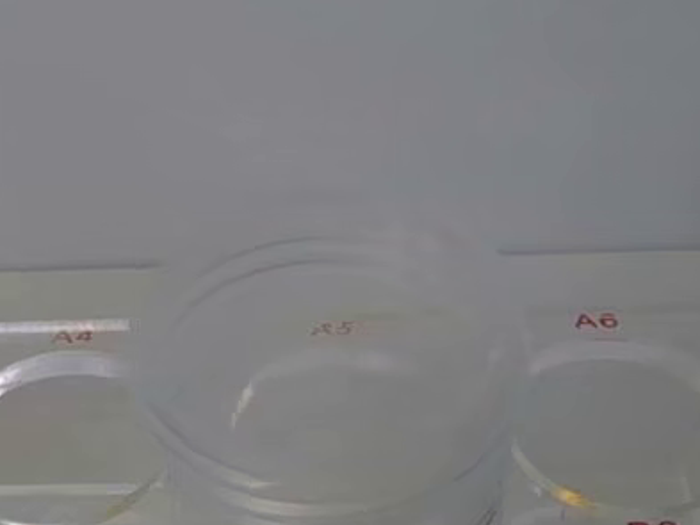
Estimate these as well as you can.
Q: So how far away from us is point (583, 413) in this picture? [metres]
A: Approx. 0.248 m.
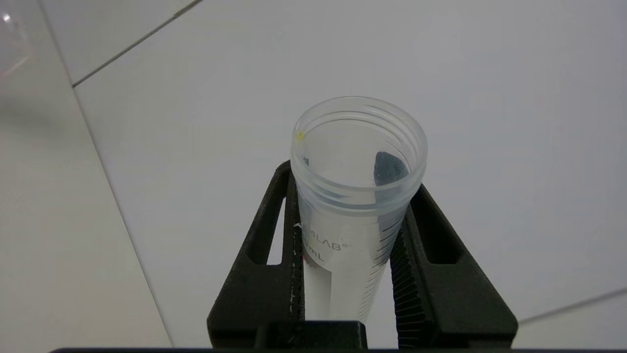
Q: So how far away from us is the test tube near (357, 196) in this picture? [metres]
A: Approx. 0.119 m.
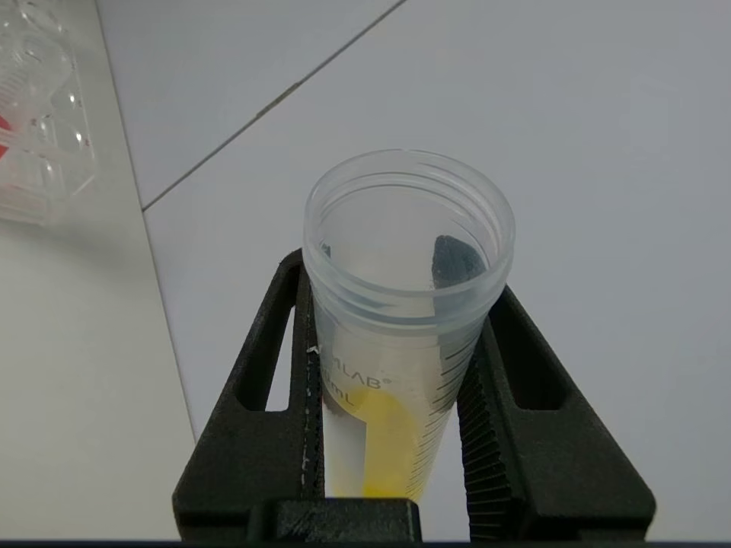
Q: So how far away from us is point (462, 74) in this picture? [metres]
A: Approx. 0.327 m.
